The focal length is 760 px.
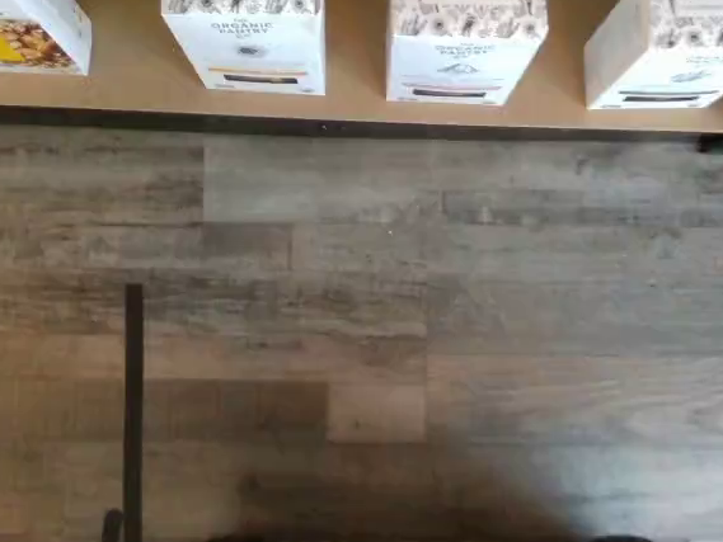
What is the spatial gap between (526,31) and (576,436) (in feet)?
1.436

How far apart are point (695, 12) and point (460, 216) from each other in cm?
31.8

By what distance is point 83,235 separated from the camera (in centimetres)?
84.5

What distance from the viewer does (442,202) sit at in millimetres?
848

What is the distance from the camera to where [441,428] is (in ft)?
2.698

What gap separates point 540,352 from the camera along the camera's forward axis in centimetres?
83.1

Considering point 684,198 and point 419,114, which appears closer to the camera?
point 419,114

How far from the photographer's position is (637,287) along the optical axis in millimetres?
838

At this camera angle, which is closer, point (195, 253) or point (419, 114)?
point (419, 114)

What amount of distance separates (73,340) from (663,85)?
647 millimetres

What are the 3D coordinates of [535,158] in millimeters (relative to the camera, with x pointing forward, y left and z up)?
(852, -194, 125)

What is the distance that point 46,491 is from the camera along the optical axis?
2.686ft

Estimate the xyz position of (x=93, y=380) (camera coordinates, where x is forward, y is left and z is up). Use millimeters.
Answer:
(830, 288, -117)

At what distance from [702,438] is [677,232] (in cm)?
22.5

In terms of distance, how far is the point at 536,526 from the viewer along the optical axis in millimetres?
812

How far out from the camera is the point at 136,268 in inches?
33.11

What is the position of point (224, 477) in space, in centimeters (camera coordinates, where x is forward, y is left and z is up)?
(81.9, 14.7, -22.1)

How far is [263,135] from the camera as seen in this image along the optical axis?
0.857 m

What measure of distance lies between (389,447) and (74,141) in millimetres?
479

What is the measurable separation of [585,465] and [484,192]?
316 millimetres

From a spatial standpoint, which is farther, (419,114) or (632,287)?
(632,287)
